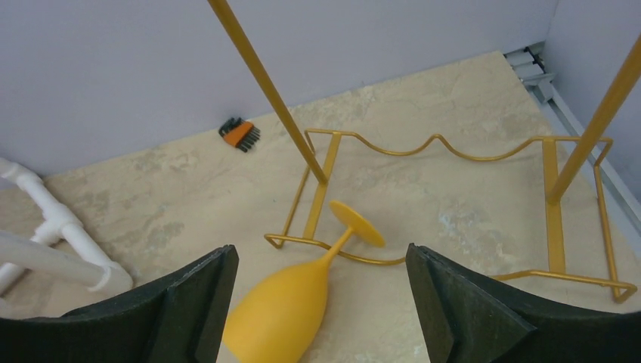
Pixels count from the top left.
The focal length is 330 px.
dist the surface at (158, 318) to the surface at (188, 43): 0.456 m
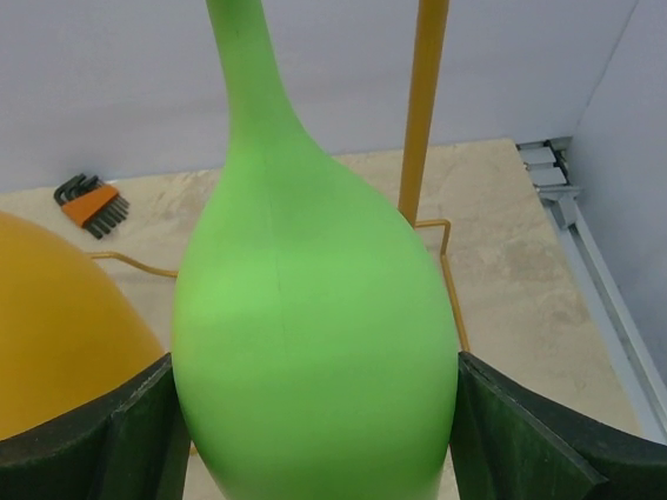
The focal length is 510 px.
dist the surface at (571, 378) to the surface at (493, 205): 0.169 m
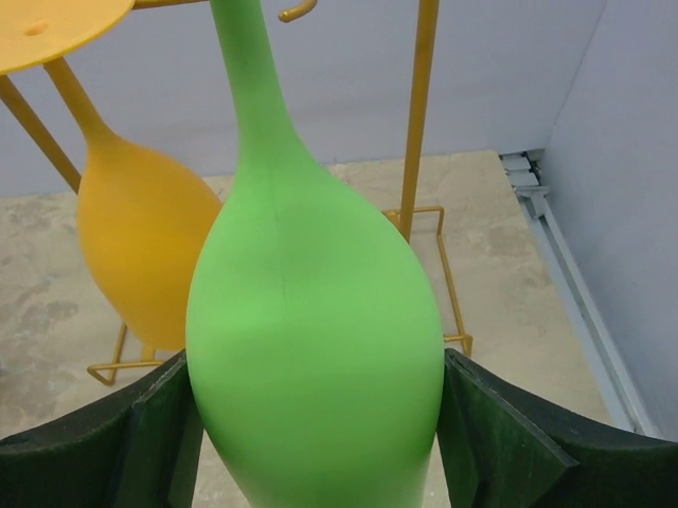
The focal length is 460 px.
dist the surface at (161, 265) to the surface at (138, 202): 0.031 m
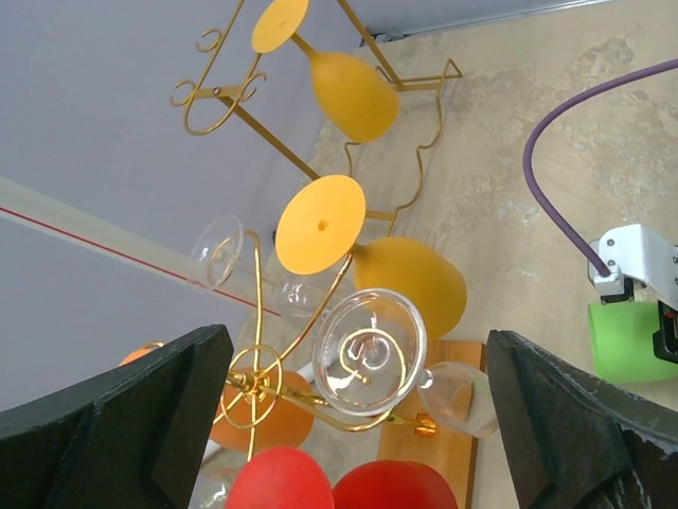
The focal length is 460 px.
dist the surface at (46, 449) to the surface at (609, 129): 0.660 m
